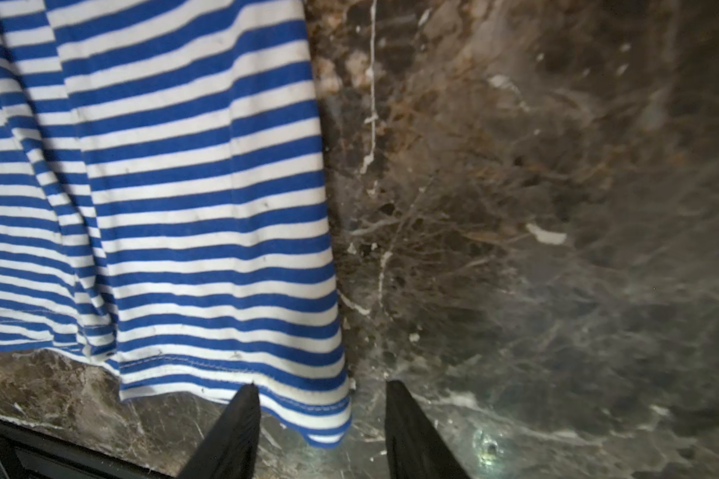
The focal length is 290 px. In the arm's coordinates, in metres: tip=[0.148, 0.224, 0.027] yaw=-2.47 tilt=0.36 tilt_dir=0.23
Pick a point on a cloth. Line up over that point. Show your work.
Cloth: at (111, 122)
Where the gripper would land: (334, 372)
Error right in the picture: about -0.088 m
Error up in the picture: about 0.079 m
Picture right, in the arm's axes = (cos(yaw), sin(yaw)) = (cos(-2.47), sin(-2.47)) = (-0.783, -0.622)
Picture up, in the arm's axes = (-sin(yaw), cos(yaw)) = (0.622, -0.783)
Move = error right * picture right + error up * picture up = -0.088 * (-0.783, -0.622) + 0.079 * (0.622, -0.783) = (0.118, -0.007) m
Goal = tip + move = (0.148, 0.224) + (0.118, -0.007) = (0.266, 0.217) m
Distance to move = sqrt(0.118^2 + (-0.007)^2) = 0.118 m
Lined up before the move (within 0.02 m)? 0.118 >= 0.02, so no
